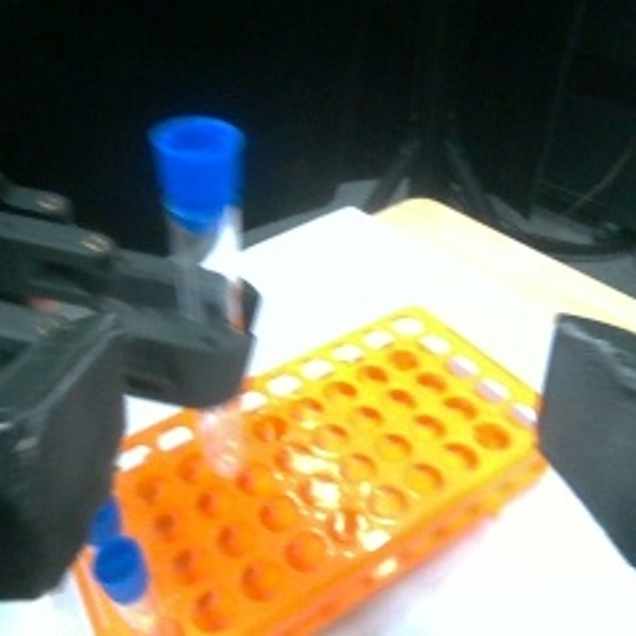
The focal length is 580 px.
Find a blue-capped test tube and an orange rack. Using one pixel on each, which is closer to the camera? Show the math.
Blue-capped test tube: pixel (194, 141), depth ≈ 11.8 cm
Orange rack: pixel (390, 438), depth ≈ 29.7 cm
Depths: 11.8 < 29.7
Closer to the camera: blue-capped test tube
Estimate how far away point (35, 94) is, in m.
0.941
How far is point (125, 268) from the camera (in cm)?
15.0
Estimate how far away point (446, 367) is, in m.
0.328
